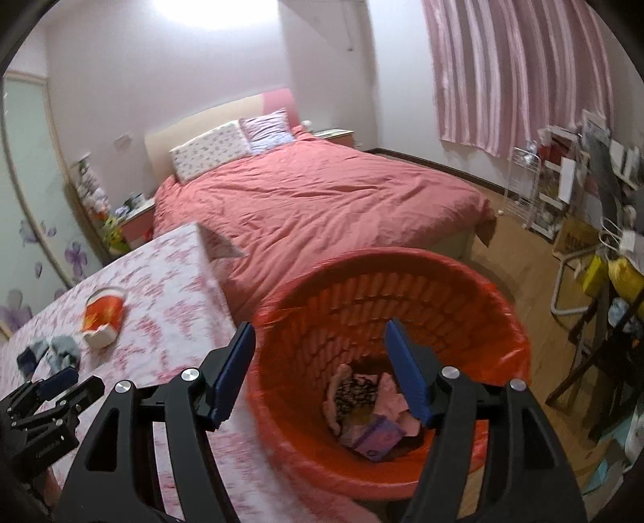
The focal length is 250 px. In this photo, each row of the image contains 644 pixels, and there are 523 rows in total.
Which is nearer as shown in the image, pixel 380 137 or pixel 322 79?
pixel 322 79

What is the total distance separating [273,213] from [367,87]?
2.494 metres

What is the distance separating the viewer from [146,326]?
0.823 ft

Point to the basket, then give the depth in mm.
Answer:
[403,290], 323 mm

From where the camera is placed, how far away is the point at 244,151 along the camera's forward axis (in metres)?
1.902

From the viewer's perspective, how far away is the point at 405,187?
3.248ft

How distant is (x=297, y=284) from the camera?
0.949 feet

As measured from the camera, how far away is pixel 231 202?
120.6cm

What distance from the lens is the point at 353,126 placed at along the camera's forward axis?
2.618 metres

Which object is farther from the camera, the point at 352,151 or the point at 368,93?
the point at 368,93

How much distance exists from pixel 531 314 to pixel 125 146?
3.131 m

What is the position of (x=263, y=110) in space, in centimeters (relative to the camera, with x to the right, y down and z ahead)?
(-55.2, -142.2, 197.6)

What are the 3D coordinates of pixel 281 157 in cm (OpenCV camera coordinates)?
(-30.3, -78.1, 172.2)

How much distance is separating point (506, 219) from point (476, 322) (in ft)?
5.898

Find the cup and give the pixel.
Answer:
(103,316)

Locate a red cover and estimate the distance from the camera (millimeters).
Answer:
(322, 201), 1019 millimeters

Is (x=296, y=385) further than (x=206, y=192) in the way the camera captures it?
No

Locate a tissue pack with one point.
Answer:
(374, 435)

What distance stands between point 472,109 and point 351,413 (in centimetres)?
240.7

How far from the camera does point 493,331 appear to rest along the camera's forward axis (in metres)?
0.203

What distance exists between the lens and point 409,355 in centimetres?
8.4
